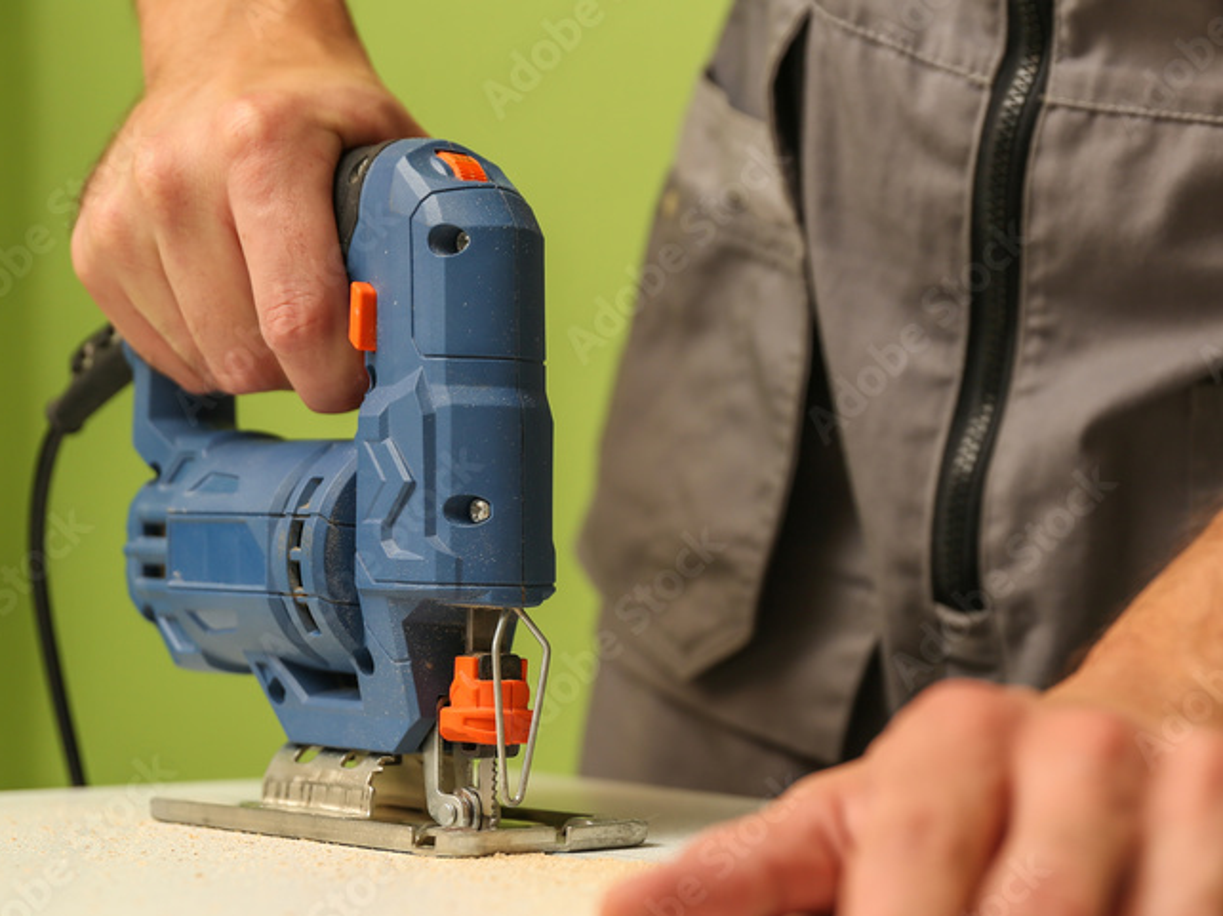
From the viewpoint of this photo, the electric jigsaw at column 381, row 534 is 0.687 metres away.
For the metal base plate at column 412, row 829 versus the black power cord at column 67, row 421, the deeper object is the black power cord.
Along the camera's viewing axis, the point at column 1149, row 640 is 0.598 metres out.
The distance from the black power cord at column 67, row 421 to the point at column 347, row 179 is 0.235 metres.
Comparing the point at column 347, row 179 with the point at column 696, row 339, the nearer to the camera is the point at column 347, row 179.
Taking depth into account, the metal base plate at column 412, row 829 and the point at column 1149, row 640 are 0.215 metres apart.
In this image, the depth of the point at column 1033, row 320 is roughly 0.805 metres.
